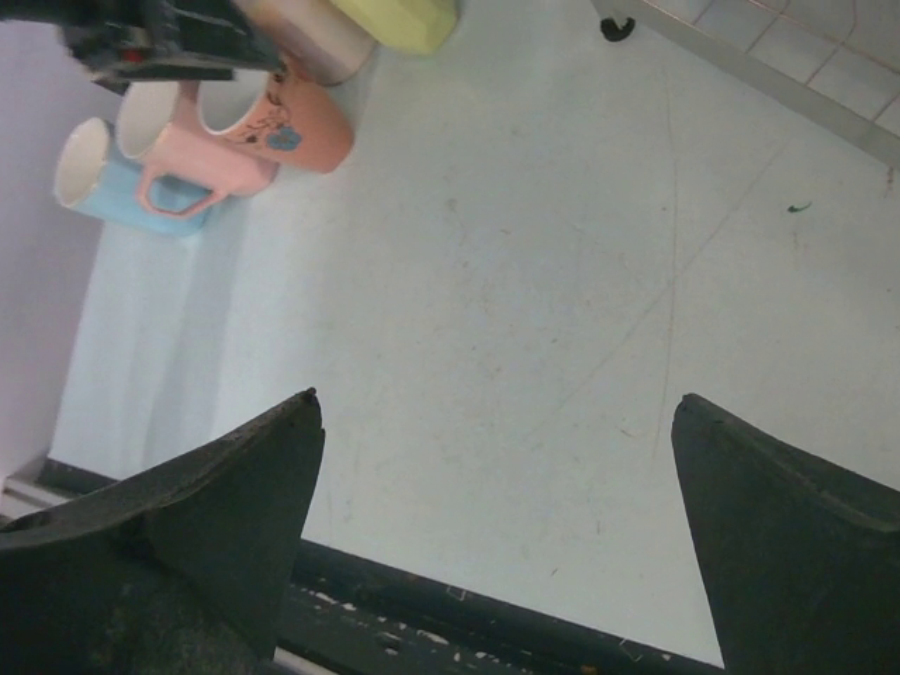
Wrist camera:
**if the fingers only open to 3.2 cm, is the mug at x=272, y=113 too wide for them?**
yep

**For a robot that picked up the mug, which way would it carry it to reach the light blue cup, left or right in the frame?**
left

